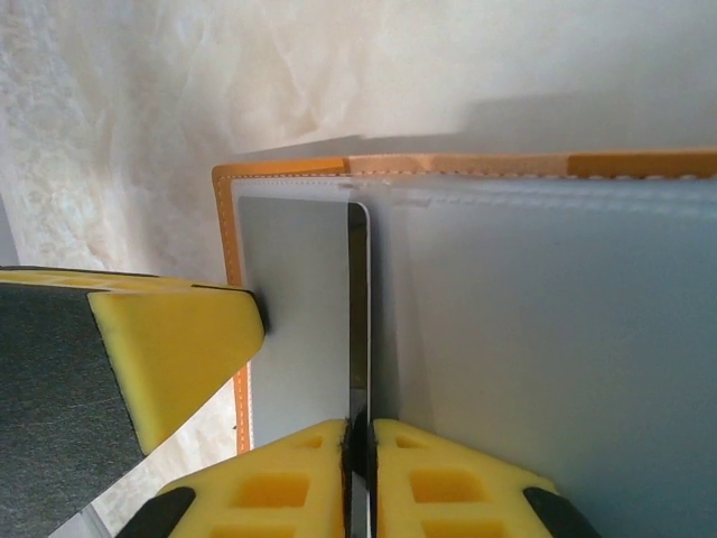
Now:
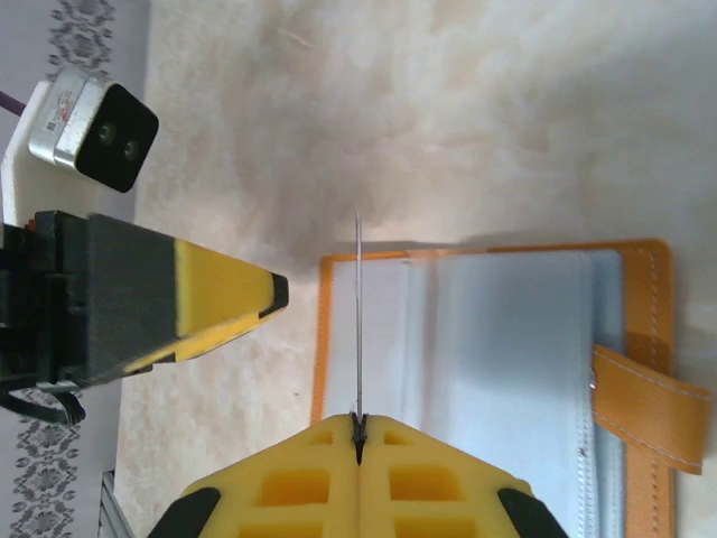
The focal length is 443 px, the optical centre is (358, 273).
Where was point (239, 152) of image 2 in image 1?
[60, 30]
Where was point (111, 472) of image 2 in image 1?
hidden
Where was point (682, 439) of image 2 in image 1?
out of view
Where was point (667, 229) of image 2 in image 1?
out of view
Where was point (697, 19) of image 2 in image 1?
out of view
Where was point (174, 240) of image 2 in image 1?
moved
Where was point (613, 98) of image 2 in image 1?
out of view
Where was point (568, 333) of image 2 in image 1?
out of view
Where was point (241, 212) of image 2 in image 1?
[91, 136]
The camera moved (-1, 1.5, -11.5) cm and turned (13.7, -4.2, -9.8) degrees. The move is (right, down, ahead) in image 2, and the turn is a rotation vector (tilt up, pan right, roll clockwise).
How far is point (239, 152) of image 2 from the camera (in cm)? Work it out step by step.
In image 1: (60, 30)
Lens distortion: small
Without the rotation = (60, 30) rotated by (-13.7, 4.2, 9.8) degrees = (162, 123)
Shift in x = 162 − 239 = -77 px
Pixels from centre = 162 − 358 = -196 px
Depth = (focal length × move right − pixels from centre × move ahead) ÷ shift = (443 × (-1) − (-196) × (-11.5)) ÷ (-77) = (-443 − 2254) ÷ (-77) = -2697 ÷ (-77) = 35.0 cm
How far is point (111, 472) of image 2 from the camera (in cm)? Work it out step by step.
In image 1: hidden, so can't triangulate
Depth ≈ 63.9 cm
